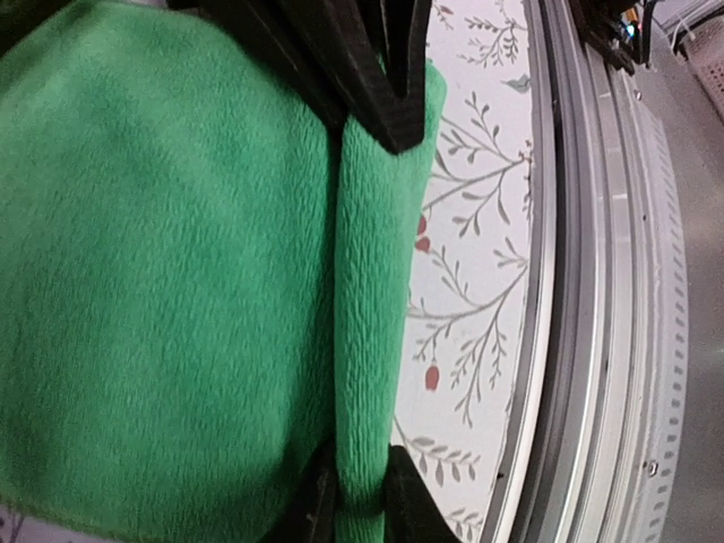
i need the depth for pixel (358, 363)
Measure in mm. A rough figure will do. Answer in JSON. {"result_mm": 88}
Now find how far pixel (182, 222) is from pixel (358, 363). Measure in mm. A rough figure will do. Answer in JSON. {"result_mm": 55}
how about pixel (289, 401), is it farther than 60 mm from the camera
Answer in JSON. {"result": true}
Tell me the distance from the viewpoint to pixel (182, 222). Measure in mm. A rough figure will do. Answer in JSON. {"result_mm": 88}
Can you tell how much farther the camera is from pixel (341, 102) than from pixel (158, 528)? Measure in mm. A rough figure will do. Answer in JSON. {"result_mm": 32}
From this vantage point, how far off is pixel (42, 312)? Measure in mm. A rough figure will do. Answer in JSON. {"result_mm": 74}
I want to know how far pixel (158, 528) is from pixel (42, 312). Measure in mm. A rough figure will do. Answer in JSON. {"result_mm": 61}
